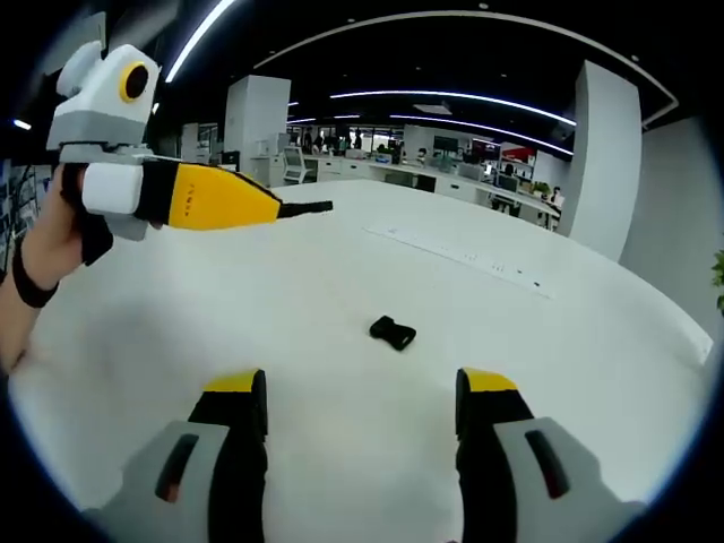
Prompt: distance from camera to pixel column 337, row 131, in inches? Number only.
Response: 186.6

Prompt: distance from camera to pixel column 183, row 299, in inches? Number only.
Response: 6.9

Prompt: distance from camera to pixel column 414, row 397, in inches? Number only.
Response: 4.9

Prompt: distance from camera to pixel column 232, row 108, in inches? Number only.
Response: 143.7

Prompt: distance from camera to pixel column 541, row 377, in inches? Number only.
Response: 5.1

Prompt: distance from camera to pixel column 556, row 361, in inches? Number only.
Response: 5.6

